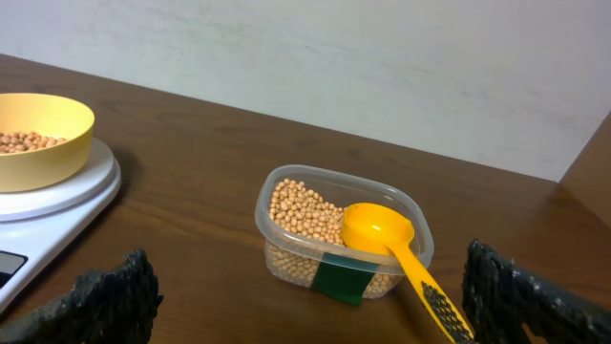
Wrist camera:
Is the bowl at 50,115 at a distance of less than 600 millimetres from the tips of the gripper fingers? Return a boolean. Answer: true
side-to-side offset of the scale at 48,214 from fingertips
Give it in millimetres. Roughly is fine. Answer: 223 millimetres to the left
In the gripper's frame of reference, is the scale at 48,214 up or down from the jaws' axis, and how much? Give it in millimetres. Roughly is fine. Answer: 75 millimetres down
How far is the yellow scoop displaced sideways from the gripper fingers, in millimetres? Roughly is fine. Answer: 67 millimetres to the right
